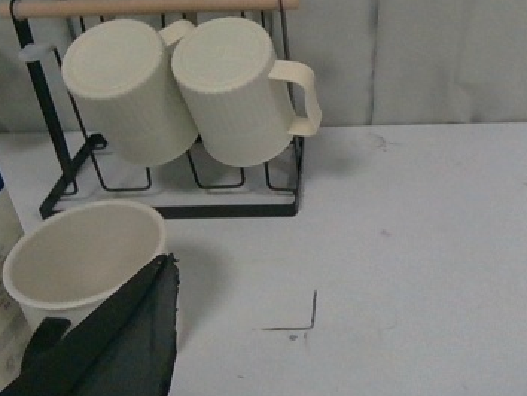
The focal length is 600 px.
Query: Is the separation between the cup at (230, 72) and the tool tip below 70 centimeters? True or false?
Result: True.
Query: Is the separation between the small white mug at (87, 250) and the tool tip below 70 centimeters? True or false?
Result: True.
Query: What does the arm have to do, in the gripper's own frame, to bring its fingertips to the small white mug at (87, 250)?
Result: 18.8 centimeters left / 20.8 centimeters down / 23.1 centimeters forward.
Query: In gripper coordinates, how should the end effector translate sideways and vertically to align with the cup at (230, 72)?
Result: 9.2 centimeters left / 10.8 centimeters down.
